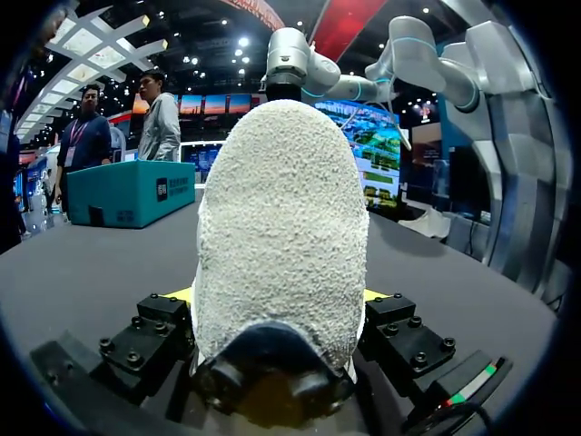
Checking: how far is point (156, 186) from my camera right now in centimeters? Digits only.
36.9
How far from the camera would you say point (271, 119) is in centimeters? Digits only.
5.6
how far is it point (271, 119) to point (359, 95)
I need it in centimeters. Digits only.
69.1
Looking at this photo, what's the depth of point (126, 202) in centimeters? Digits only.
29.5
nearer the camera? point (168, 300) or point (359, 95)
point (168, 300)
